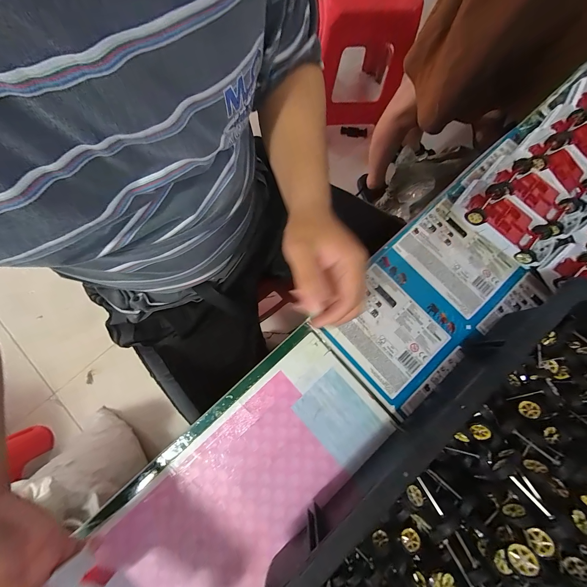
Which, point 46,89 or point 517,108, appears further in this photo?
point 517,108

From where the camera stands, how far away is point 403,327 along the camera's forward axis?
1.074ft

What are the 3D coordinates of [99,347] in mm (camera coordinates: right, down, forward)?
(-837, 232, 1112)

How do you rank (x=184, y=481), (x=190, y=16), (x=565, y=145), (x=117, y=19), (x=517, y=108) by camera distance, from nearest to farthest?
1. (x=117, y=19)
2. (x=190, y=16)
3. (x=184, y=481)
4. (x=565, y=145)
5. (x=517, y=108)

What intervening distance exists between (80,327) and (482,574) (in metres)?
1.386

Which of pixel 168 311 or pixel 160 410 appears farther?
pixel 160 410

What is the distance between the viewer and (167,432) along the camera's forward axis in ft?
3.052

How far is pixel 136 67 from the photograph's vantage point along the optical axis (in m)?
0.167

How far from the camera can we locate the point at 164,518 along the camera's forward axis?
0.285 m

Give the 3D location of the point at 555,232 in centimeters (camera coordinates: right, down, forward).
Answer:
(33.2, -7.7, 32.6)

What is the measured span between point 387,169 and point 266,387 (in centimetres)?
99.7

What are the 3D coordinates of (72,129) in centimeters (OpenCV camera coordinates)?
(-14.5, -10.7, 16.9)

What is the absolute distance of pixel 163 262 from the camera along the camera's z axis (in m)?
0.316

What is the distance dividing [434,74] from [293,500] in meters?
0.789

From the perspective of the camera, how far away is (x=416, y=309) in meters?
0.333

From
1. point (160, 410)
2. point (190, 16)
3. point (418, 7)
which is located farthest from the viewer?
point (160, 410)

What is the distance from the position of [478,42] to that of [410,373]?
0.554m

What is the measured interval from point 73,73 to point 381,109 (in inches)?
40.79

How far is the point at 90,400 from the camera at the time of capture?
3.179 ft

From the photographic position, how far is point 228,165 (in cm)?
31.0

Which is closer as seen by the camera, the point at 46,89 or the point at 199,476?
the point at 46,89

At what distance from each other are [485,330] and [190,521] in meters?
0.413

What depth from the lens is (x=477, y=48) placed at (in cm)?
43.7
